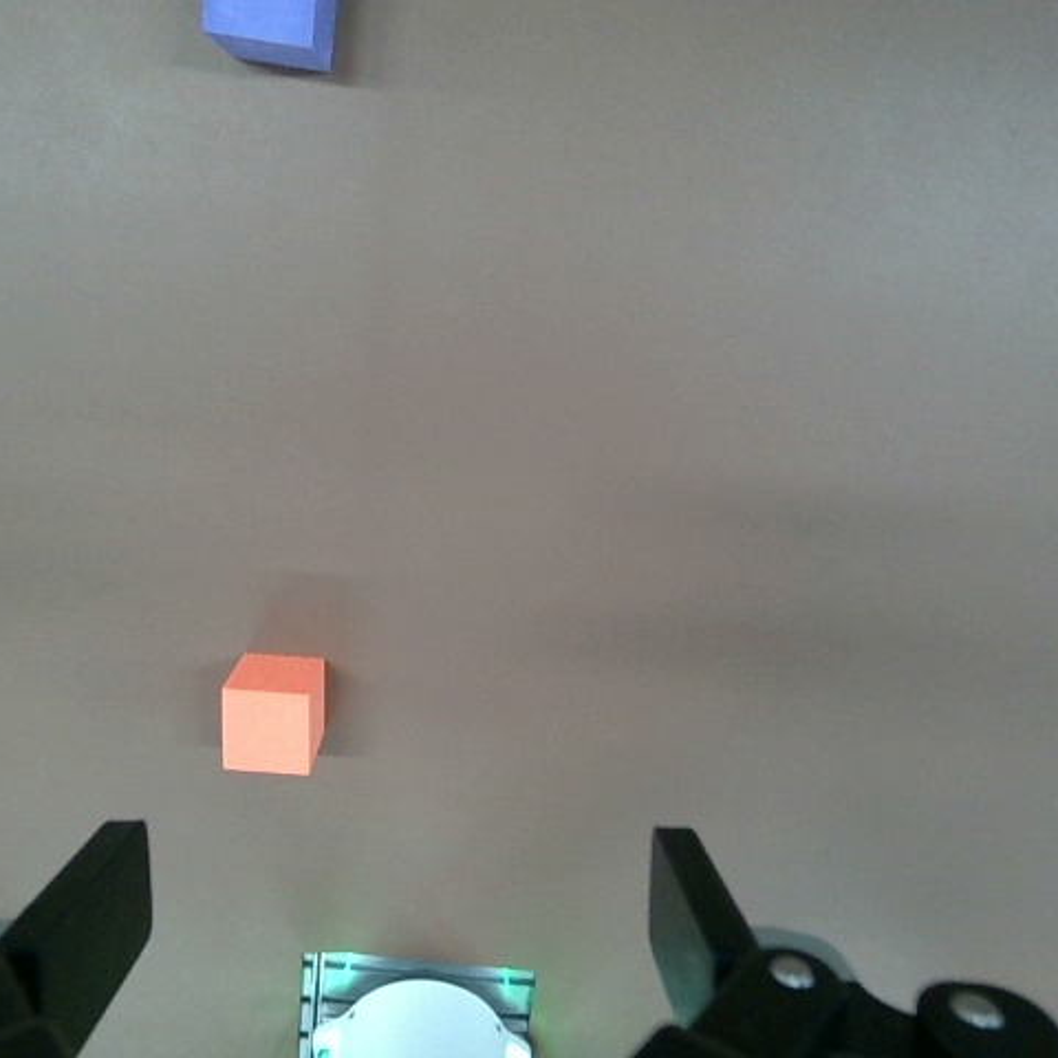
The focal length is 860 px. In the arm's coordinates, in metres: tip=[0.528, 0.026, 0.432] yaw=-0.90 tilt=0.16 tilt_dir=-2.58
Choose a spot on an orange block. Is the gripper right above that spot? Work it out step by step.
Orange block: at (274, 693)
Spot straight below the gripper: (452, 444)
Gap right in the picture ≈ -0.124 m
Gap up in the picture ≈ -0.161 m
Picture right, in the arm's axes = (cos(yaw), sin(yaw)) = (cos(-0.90), sin(-0.90)) = (0.622, -0.783)
Picture up, in the arm's axes = (-sin(yaw), cos(yaw)) = (0.783, 0.622)
Move = gap right × picture right + gap up × picture up = -0.124 × (0.622, -0.783) + (-0.161) × (0.783, 0.622) = (-0.203, -0.003) m
Goal = tip + move = (0.528, 0.026) + (-0.203, -0.003) = (0.325, 0.023) m
Length of the move = √((-0.203)² + (-0.003)²) = 0.203 m
Lined up (within 0.02 m)? 0.203 ≥ 0.02, so no
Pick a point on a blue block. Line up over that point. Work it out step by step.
Blue block: at (289, 38)
Spot straight below the gripper: (452, 444)
Gap right in the picture ≈ -0.082 m
Gap up in the picture ≈ 0.234 m
Picture right, in the arm's axes = (cos(yaw), sin(yaw)) = (cos(-0.90), sin(-0.90)) = (0.622, -0.783)
Picture up, in the arm's axes = (-sin(yaw), cos(yaw)) = (0.783, 0.622)
Move = gap right × picture right + gap up × picture up = -0.082 × (0.622, -0.783) + 0.234 × (0.783, 0.622) = (0.132, 0.210) m
Goal = tip + move = (0.528, 0.026) + (0.132, 0.210) = (0.660, 0.236) m
Length of the move = √(0.132² + 0.210²) = 0.248 m
Lined up before the move (within 0.02 m)? 0.248 ≥ 0.02, so no
